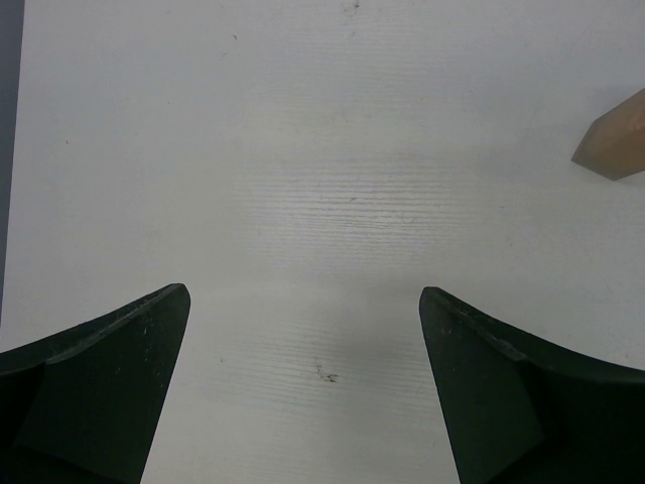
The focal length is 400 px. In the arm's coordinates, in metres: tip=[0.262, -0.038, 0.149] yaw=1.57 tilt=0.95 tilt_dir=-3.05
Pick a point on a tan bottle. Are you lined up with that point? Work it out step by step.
Tan bottle: pixel (620, 141)
Spot straight below the gripper: (336, 284)
Offset right in the image: about 0.162 m
Offset up in the image: about 0.080 m
Image right, in the arm's axes = (cos(yaw), sin(yaw)) = (cos(1.57), sin(1.57)) = (0.001, 1.000)
Image up, in the arm's axes = (-sin(yaw), cos(yaw)) = (-1.000, 0.001)
Move = offset right * image right + offset up * image up = 0.162 * (0.001, 1.000) + 0.080 * (-1.000, 0.001) = (-0.080, 0.162) m
New position = tip + move = (0.262, -0.038) + (-0.080, 0.162) = (0.182, 0.124) m
Length of the move = sqrt((-0.080)^2 + 0.162^2) = 0.181 m
Lined up (within 0.02 m)? 0.181 >= 0.02, so no
